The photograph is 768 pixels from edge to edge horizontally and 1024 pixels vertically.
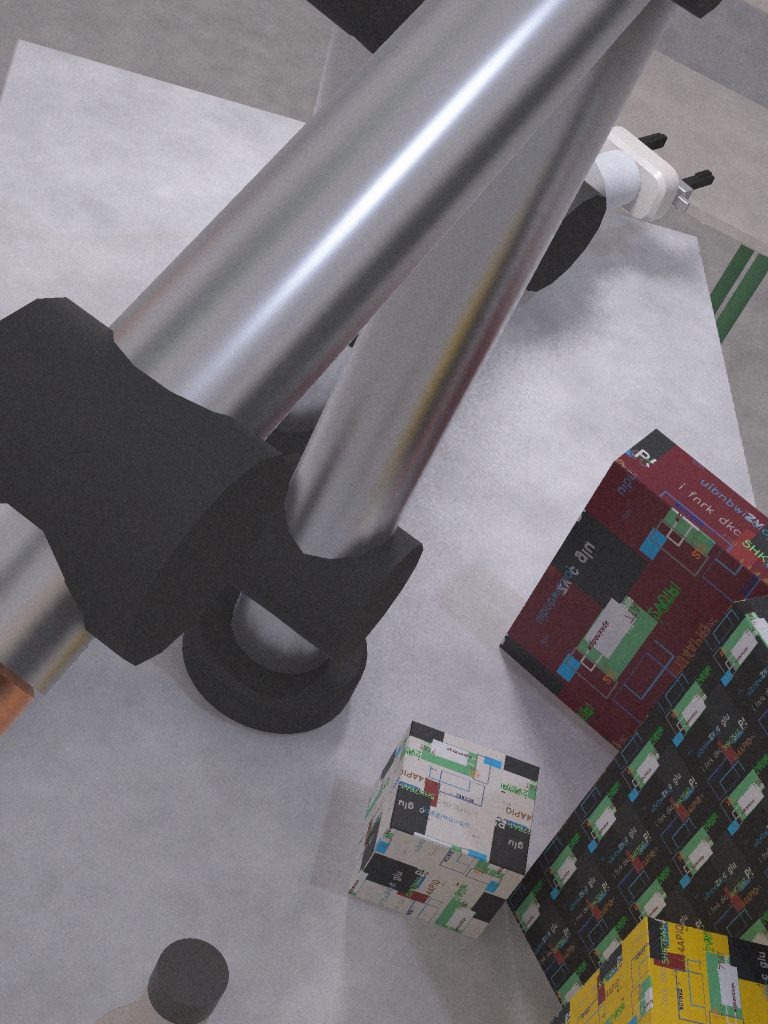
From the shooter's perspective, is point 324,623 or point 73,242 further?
point 73,242

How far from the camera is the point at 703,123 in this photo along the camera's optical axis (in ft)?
8.981

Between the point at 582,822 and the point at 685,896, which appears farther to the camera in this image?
the point at 582,822

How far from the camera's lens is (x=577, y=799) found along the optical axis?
42.82 inches

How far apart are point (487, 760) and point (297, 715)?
0.418 ft

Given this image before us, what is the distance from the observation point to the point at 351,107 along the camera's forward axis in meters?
0.614

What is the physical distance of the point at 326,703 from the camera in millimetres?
1031

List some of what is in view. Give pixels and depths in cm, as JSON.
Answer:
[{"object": "box", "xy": [446, 831], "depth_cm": 93.6}]

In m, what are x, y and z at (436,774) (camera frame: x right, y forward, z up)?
(0.031, 0.962, -0.156)

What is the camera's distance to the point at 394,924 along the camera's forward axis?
97.6cm

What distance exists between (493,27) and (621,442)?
0.757 meters

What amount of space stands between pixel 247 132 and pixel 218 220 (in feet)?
3.021

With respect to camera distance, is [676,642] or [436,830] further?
[676,642]

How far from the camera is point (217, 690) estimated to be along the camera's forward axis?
3.360ft

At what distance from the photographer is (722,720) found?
0.823 metres

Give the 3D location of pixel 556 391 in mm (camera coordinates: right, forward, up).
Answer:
(147, 1379, 103)

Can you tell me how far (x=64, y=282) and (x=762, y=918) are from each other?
737mm

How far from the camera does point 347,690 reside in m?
1.043
